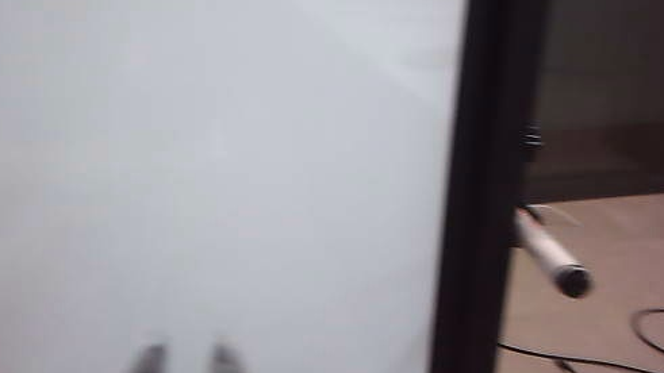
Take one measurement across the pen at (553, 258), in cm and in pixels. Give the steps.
True size: about 6.0 cm
Opposite edges: (516, 217), (587, 295)
Size in pixels = sqrt((587 - 516)^2 + (295 - 217)^2) = 105 px
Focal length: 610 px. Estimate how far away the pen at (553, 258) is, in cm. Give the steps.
Depth = focal length * true size / size in pixels = 610 * 6.0 / 105 = 34.9 cm
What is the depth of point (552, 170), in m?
2.439
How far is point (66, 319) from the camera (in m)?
0.345
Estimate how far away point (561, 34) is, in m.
2.284
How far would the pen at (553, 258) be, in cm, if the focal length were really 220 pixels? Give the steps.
Depth = focal length * true size / size in pixels = 220 * 6.0 / 105 = 12.6 cm
